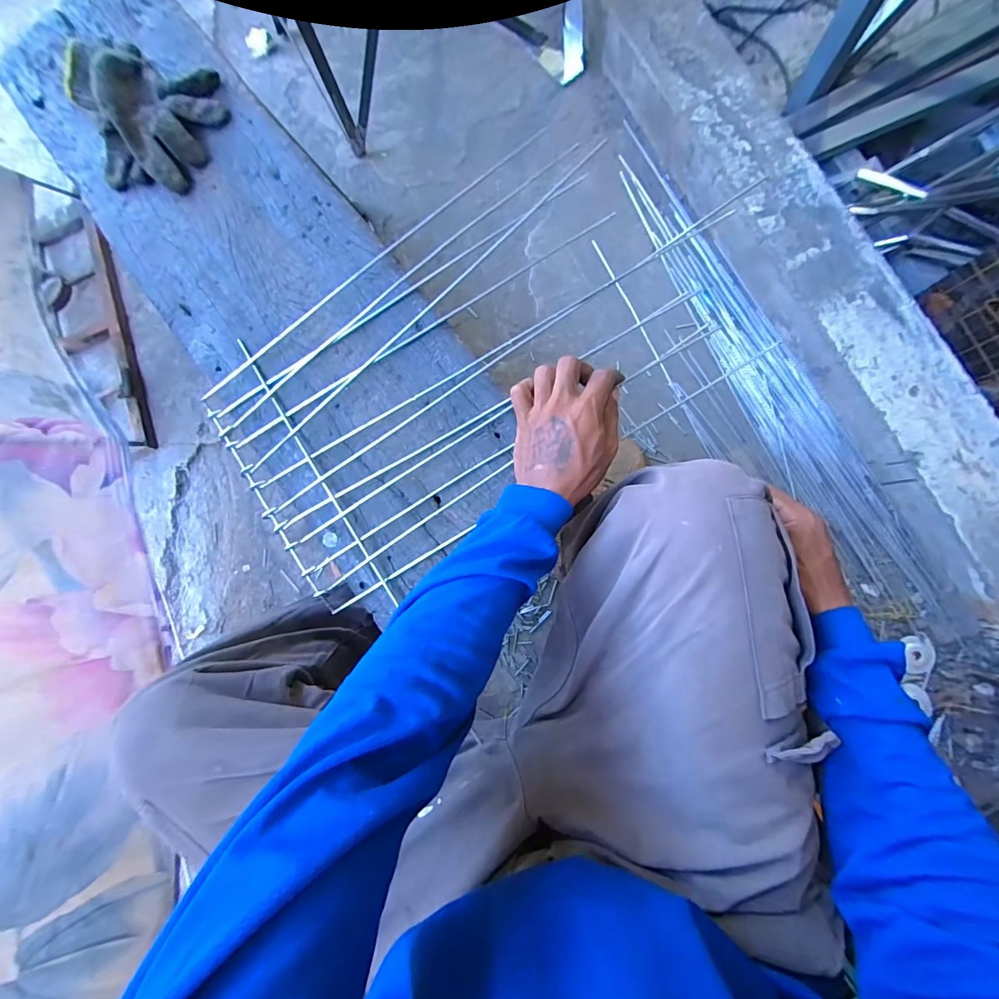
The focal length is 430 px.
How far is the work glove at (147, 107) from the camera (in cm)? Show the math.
Endpoints: (63, 85), (221, 85)
Physical size: about 18.3 cm
Size in pixels = 221 - 63 = 158 px
Distance = focal length * physical size / size in pixels = 430 * 18.3 / 158 = 49.8 cm
